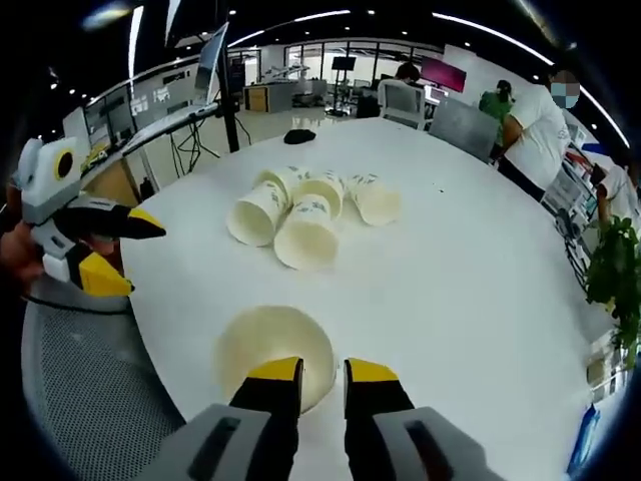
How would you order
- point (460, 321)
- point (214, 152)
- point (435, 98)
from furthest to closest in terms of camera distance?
point (214, 152), point (435, 98), point (460, 321)

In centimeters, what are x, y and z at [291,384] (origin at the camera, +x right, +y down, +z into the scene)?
(-1.3, 5.5, 7.8)

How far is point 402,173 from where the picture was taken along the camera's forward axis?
1.489 feet

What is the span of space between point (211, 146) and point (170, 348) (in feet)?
10.414

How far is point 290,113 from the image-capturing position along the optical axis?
11.798 feet

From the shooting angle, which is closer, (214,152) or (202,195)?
(202,195)

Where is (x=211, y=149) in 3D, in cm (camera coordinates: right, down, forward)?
(-153.5, -148.1, 237.9)

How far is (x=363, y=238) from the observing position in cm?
30.1

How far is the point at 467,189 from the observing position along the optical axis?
0.448 m

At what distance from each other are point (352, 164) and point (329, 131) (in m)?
0.286

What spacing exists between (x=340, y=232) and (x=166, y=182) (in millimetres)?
2567

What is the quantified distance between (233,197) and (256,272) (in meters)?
0.185

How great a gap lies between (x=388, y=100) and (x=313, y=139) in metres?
1.609

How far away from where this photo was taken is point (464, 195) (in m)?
0.423

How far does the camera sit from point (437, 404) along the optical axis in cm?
15.4

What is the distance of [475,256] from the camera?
0.954 feet

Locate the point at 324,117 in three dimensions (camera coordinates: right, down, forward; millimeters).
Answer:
(40, -2610, 3364)

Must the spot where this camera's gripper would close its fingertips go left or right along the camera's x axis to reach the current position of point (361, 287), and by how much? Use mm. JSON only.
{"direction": "right", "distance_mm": 36}

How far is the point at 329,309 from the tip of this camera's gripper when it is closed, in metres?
0.101

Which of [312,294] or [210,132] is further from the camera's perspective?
[210,132]

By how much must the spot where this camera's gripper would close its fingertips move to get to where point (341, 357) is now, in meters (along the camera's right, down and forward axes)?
(0.008, 0.046, 0.066)

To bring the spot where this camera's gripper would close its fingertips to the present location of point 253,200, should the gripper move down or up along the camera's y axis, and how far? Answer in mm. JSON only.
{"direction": "up", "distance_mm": 121}

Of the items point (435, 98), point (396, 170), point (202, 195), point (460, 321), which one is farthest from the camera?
point (435, 98)

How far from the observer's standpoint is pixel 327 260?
0.252m

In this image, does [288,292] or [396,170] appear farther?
[396,170]

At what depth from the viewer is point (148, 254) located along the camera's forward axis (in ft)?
0.879

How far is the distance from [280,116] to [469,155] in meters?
3.868
